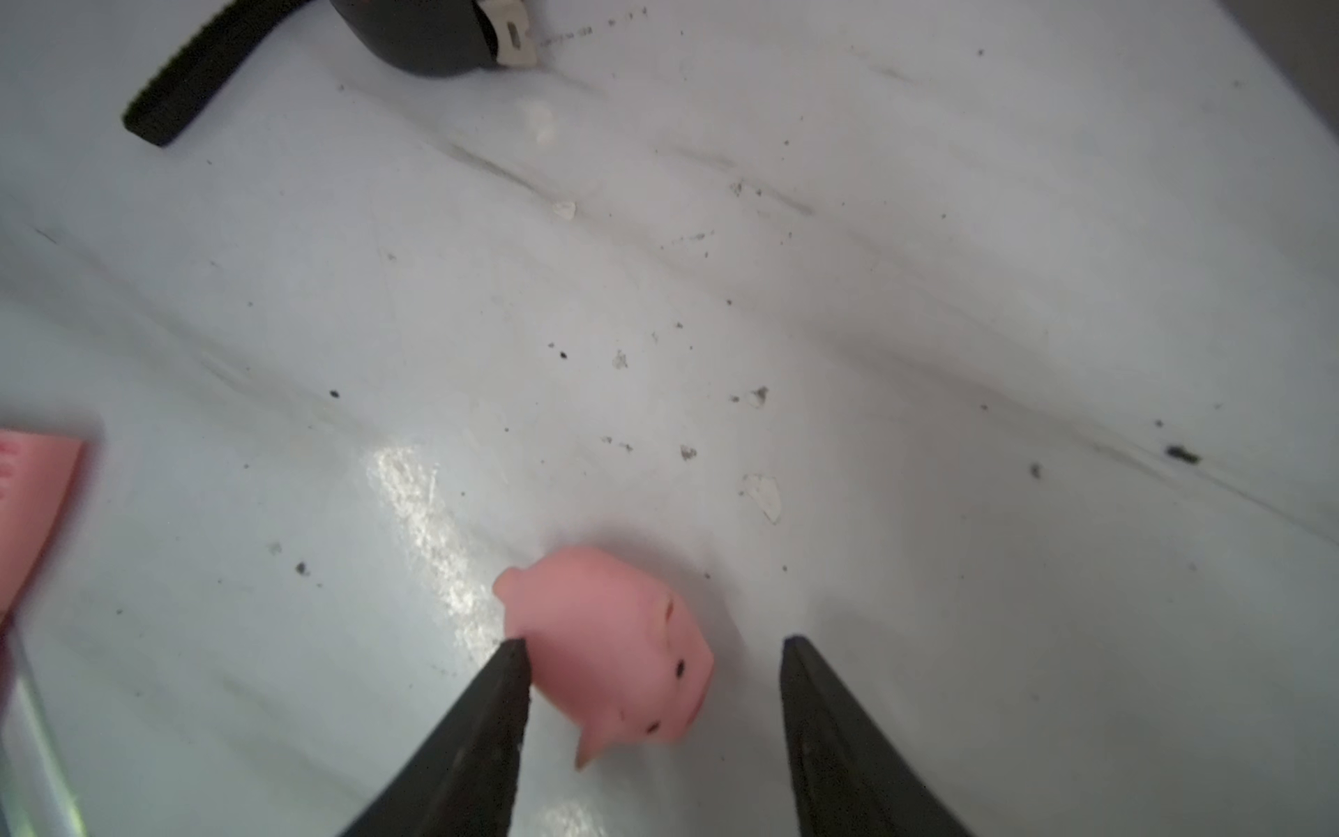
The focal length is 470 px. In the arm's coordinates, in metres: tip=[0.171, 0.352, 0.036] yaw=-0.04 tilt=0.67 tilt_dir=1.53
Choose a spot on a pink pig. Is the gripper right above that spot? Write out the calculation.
Pink pig: at (616, 653)
Spot straight below the gripper: (647, 662)
Gap right in the picture ≈ -0.007 m
Gap up in the picture ≈ 0.003 m
Picture right, in the arm's axes = (cos(yaw), sin(yaw)) = (cos(-0.04), sin(-0.04)) = (0.999, -0.040)
Picture up, in the arm's axes = (-sin(yaw), cos(yaw)) = (0.040, 0.999)
Move = gap right · picture right + gap up · picture up = -0.007 · (0.999, -0.040) + 0.003 · (0.040, 0.999) = (-0.007, 0.003) m
Goal = tip + move = (0.171, 0.352) + (-0.007, 0.003) = (0.164, 0.355) m
Length of the move = √((-0.007)² + 0.003²) = 0.008 m
Lined up (within 0.02 m)? 0.008 < 0.02, so yes
